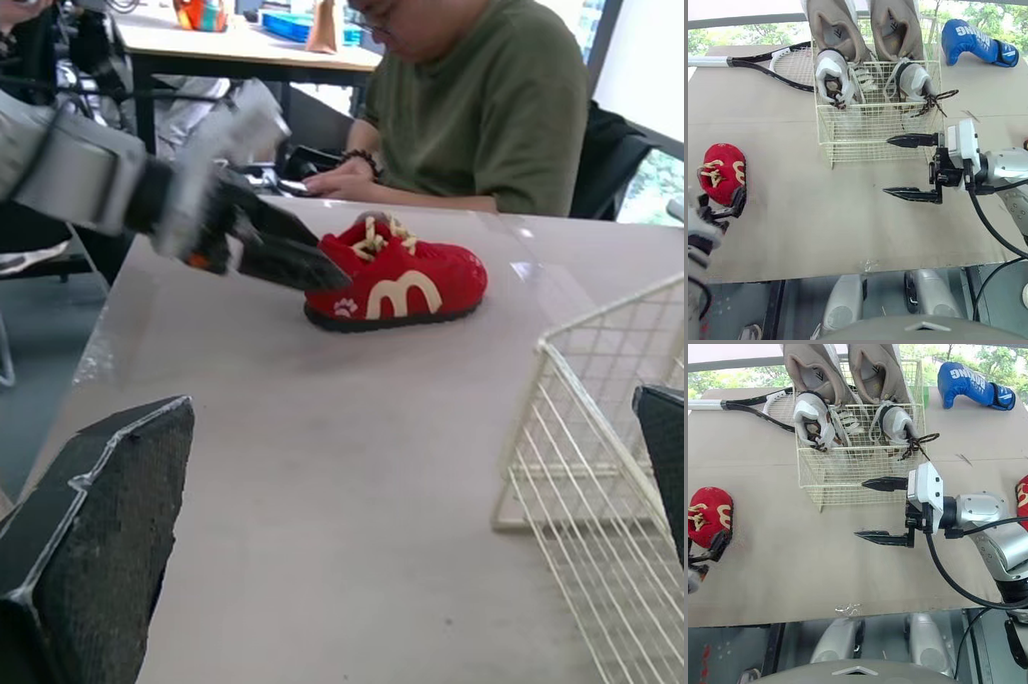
What depth would a depth sensor at the camera report for the green shirt at (473, 101)?
=> approx. 87.8 centimetres
Out of pixel (414, 256) and pixel (511, 547), which is closer in?
=> pixel (511, 547)
Does pixel (397, 79) appear closer to the camera than pixel (32, 117) in this picture?
=> no
I need to know: is pixel (57, 182) nearer the camera than pixel (423, 274) is?
=> yes
From this vantage point, how far off is pixel (499, 156)?
=> approx. 84.9 centimetres
